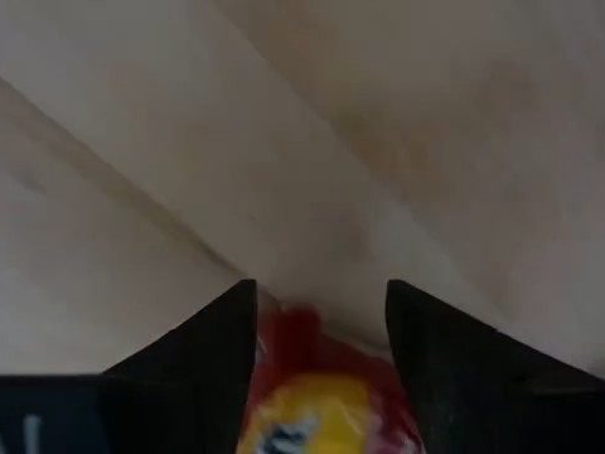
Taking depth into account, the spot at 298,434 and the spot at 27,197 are 9.5 centimetres apart.
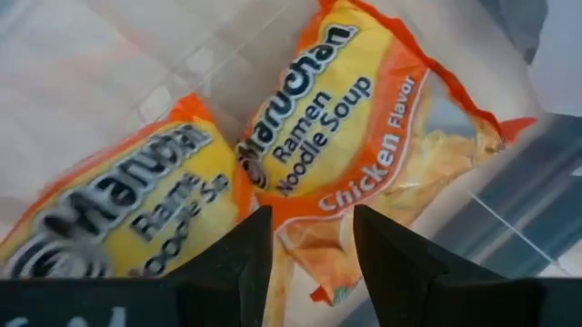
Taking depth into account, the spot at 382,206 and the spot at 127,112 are 14.1 centimetres apart.
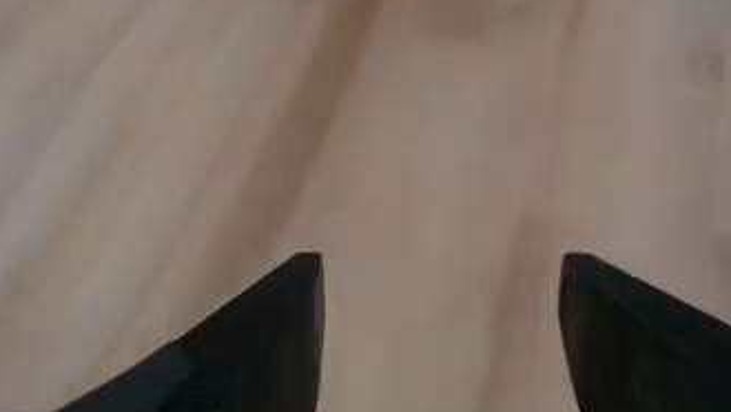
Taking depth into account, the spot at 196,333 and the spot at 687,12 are 43.8 centimetres apart.
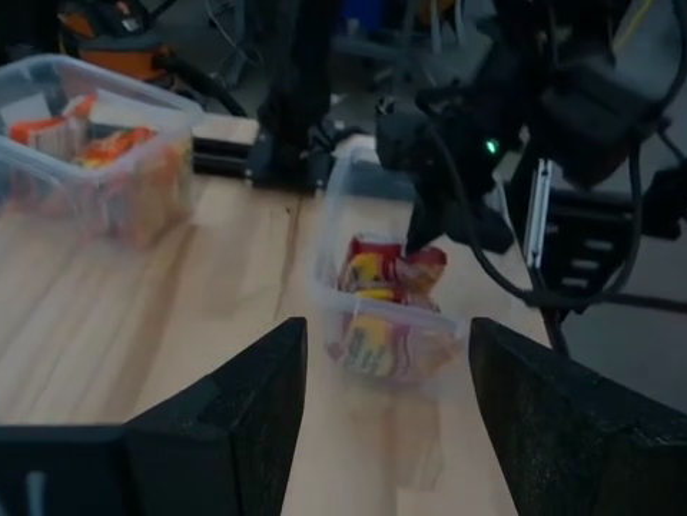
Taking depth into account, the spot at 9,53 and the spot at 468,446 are 315.8 centimetres apart.
